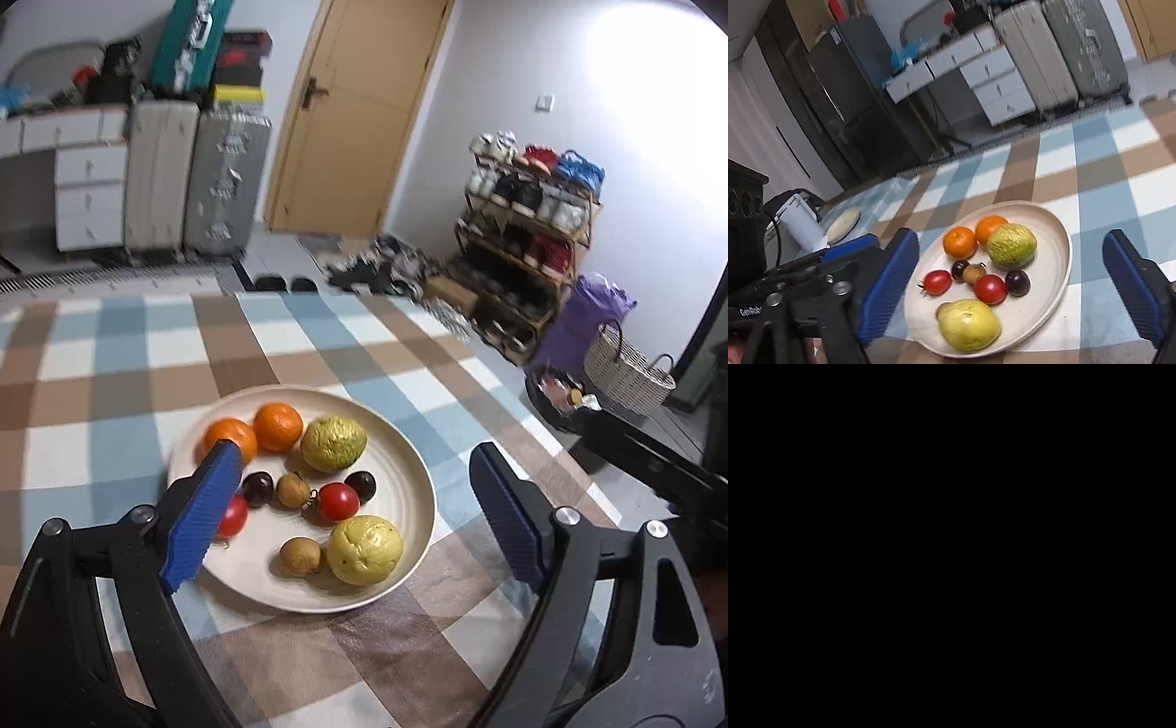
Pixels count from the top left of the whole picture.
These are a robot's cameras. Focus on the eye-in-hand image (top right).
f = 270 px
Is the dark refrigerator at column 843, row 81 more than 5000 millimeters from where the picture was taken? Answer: no
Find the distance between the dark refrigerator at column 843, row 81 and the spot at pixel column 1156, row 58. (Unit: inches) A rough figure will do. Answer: 121 inches
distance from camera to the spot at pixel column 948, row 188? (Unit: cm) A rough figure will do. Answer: 56 centimeters
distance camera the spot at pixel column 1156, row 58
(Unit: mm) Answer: 1809 millimeters
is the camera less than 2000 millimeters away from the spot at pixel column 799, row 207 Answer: yes
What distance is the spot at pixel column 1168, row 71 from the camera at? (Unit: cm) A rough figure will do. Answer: 152 centimeters
